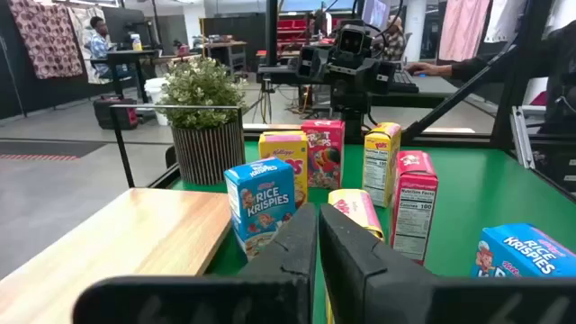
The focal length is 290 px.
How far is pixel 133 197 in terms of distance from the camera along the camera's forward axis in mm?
443

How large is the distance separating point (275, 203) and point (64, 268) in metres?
0.236

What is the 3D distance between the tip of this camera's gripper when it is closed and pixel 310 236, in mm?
33

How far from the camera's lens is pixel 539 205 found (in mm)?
473

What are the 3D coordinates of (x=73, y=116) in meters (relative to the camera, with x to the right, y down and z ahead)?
(-3.382, -0.756, 4.492)

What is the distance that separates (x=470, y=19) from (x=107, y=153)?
5.539 m

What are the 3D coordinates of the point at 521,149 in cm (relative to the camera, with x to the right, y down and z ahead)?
(50.7, -3.3, 63.2)

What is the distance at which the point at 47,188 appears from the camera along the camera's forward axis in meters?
2.398

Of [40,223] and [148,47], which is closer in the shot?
[40,223]

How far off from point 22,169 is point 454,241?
363.1 centimetres

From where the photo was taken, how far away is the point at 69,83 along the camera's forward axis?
500.6cm

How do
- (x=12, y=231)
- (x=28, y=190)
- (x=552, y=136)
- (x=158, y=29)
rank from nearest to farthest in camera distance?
(x=552, y=136) → (x=12, y=231) → (x=28, y=190) → (x=158, y=29)

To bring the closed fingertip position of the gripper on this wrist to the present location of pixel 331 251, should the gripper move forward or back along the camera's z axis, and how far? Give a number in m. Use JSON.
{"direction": "back", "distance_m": 0.027}

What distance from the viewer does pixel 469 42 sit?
475.8 centimetres

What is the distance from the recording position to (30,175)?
2.631 metres

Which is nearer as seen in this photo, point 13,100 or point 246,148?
point 246,148

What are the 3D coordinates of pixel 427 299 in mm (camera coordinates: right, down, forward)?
(17, 17, 36)

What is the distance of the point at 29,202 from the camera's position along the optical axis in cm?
219.2

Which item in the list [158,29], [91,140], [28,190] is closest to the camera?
[28,190]

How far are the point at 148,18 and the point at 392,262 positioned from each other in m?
5.510

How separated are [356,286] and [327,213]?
0.034 meters

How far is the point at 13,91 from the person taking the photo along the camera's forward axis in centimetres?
433.0

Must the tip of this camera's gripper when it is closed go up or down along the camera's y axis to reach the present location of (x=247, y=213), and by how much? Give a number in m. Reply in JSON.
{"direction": "down", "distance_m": 0.037}

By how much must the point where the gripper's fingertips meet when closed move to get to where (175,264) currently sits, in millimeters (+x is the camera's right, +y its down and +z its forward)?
(-133, 87, 201)

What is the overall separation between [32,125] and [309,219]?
550.5 centimetres

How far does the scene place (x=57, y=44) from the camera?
15.584 feet

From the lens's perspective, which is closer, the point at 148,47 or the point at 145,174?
the point at 145,174
